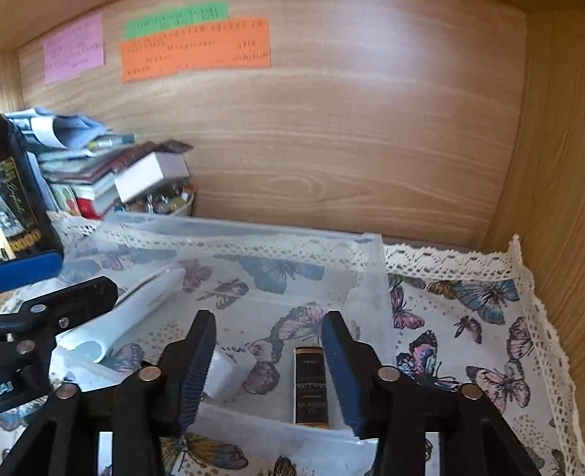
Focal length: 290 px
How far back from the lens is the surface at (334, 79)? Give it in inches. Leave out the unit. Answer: 11.2
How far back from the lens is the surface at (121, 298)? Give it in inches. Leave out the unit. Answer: 8.1
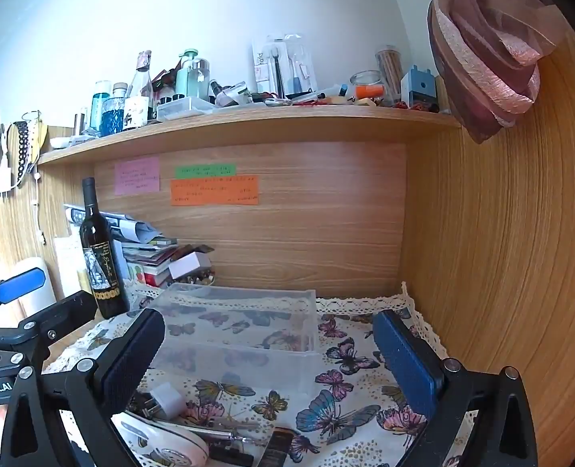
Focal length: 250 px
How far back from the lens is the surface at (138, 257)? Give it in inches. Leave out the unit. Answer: 17.1
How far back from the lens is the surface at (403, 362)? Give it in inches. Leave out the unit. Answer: 3.0
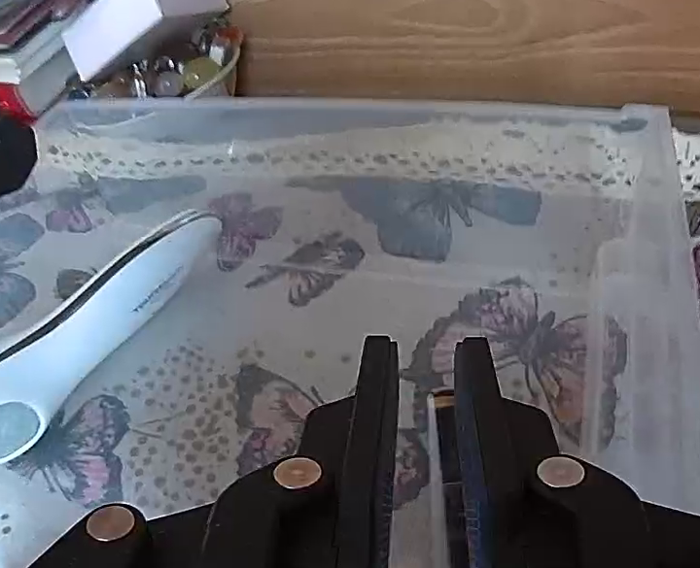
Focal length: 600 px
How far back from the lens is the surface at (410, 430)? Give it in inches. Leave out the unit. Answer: 7.6
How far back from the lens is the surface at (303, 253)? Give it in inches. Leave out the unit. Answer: 10.1
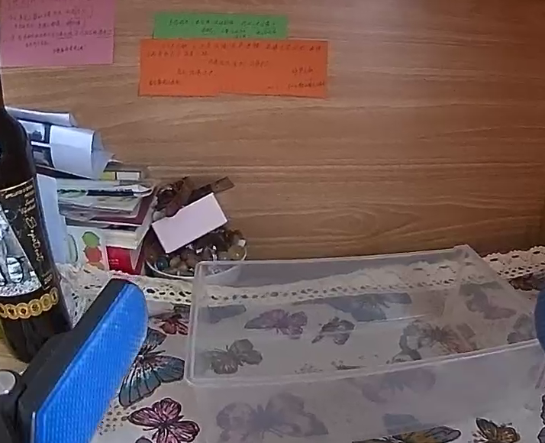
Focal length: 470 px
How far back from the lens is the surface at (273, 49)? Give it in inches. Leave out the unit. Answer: 18.8
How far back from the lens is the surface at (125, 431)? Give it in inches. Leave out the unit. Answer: 12.2
